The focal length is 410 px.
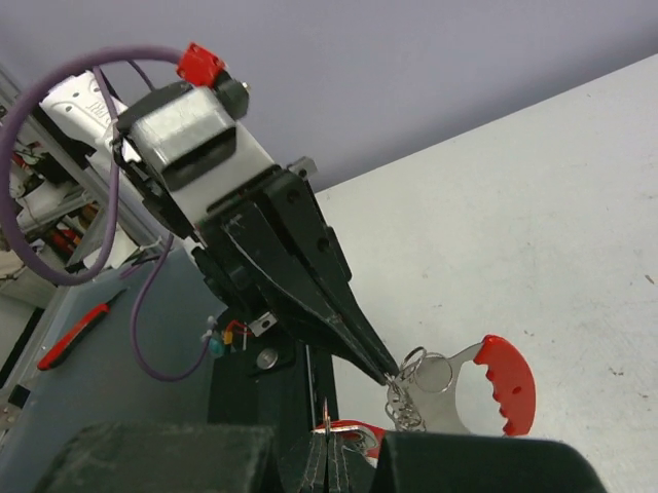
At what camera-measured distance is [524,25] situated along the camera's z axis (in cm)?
63.0

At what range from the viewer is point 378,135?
0.73m

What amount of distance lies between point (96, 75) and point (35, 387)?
0.52m

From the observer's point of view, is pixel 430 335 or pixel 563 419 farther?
pixel 430 335

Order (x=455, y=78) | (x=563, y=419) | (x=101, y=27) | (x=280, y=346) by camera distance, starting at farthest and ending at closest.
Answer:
(x=455, y=78) → (x=101, y=27) → (x=280, y=346) → (x=563, y=419)

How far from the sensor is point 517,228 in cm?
49.0

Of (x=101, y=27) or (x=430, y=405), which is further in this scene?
(x=101, y=27)

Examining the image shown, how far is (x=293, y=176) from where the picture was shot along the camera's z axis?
0.697 ft

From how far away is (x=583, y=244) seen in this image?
1.438ft

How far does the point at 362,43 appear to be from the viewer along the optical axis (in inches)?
24.65

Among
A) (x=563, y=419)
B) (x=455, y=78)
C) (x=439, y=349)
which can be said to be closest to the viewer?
(x=563, y=419)

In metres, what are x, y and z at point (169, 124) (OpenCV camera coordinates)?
(-0.067, -0.051, 0.170)

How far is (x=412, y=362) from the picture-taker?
0.22 m

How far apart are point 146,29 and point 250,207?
0.52 metres

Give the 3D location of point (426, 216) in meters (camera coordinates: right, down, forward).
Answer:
(0.140, -0.041, 0.573)

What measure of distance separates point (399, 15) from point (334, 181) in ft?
1.00

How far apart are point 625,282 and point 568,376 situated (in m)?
0.12

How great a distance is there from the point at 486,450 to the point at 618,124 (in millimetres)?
645

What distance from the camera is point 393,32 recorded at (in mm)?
619

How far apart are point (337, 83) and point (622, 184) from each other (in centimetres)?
42.8

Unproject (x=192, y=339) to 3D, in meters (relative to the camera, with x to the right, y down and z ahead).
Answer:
(-0.193, 0.136, 0.582)

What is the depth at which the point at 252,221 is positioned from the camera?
0.20 m

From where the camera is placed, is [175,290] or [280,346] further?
[175,290]
